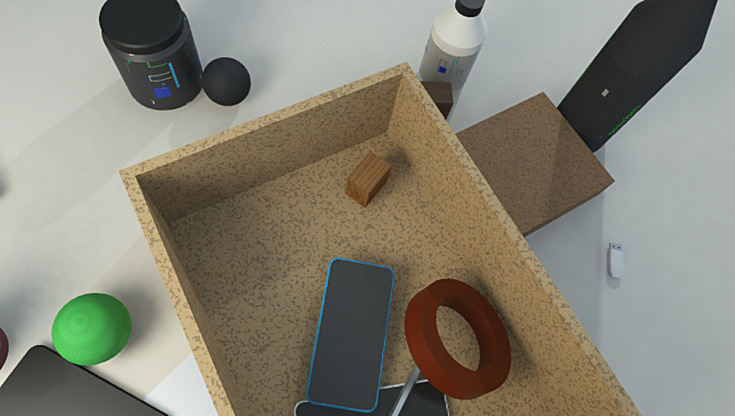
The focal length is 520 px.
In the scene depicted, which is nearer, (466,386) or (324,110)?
(466,386)

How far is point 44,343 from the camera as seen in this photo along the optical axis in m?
0.515

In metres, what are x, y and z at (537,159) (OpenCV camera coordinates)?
(0.199, -0.057, 0.611)

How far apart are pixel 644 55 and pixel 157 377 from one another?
0.569 metres

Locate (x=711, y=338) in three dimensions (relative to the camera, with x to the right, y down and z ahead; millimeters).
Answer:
(387, 147, 590)

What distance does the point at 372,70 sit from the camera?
0.686 m

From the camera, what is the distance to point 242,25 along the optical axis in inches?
27.28

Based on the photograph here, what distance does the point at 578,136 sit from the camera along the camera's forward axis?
2.065ft

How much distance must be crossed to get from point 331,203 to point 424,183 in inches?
4.33

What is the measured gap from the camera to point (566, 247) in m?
0.616

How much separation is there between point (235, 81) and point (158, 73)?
0.082 metres

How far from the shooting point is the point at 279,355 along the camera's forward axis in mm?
531

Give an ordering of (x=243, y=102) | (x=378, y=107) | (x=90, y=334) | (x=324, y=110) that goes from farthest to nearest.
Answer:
(x=243, y=102), (x=378, y=107), (x=324, y=110), (x=90, y=334)

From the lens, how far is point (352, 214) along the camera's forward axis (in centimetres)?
60.0

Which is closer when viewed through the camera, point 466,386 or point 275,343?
point 466,386

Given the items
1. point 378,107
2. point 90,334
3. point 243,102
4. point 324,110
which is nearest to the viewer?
point 90,334

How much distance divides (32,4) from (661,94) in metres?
0.843

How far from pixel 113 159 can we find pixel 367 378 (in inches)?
14.77

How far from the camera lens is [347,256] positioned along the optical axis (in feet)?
1.901

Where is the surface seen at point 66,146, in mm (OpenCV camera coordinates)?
(-344, -70, 599)

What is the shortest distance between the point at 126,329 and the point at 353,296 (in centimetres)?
21.7

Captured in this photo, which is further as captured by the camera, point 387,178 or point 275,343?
point 387,178

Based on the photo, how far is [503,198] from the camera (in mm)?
585
